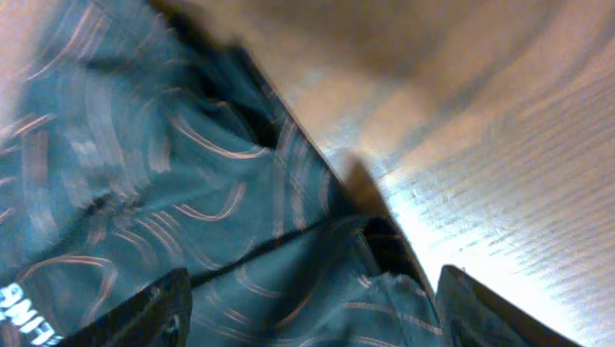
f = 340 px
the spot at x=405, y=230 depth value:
16 centimeters
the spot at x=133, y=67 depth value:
16 centimeters
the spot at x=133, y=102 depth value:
16 centimeters
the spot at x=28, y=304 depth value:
22 centimeters
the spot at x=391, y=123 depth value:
15 centimeters
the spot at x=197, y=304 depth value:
19 centimeters
